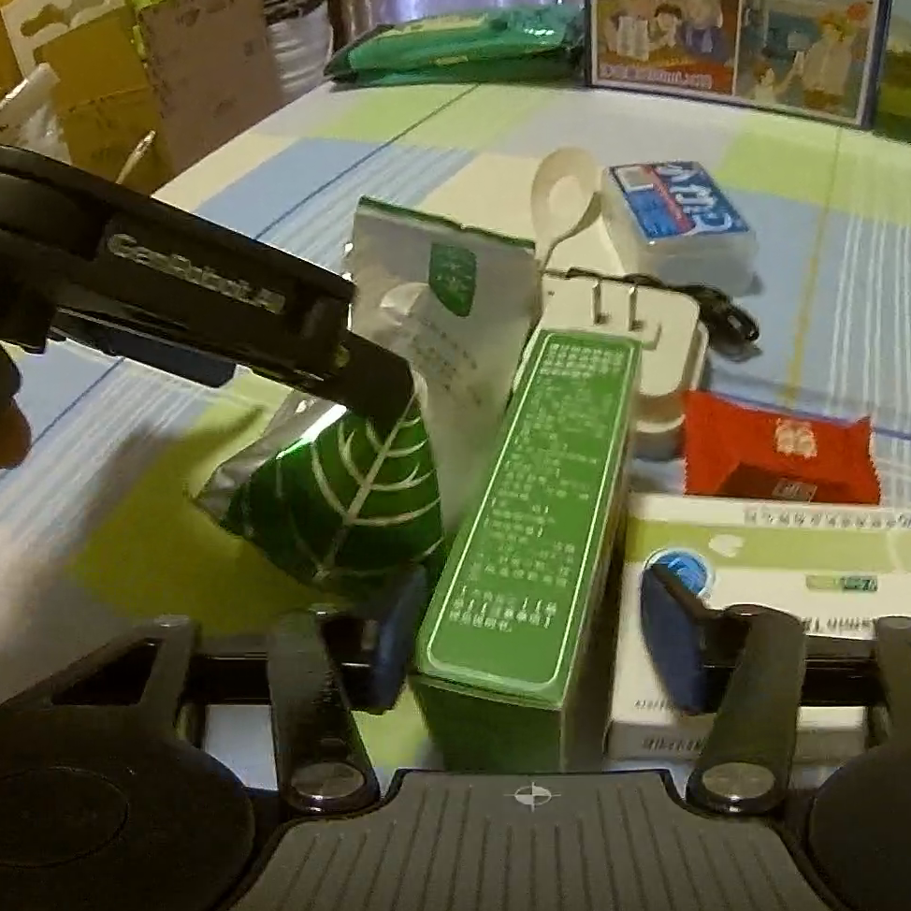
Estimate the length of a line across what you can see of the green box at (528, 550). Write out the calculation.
Actual size ≈ 3.3 cm
Edges: (456, 537), (607, 566)
Size in pixels = √((607 − 456)² + (566 − 537)²) = 154 px
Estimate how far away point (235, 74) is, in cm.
109.8
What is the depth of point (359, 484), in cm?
19.3
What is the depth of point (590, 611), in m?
0.14
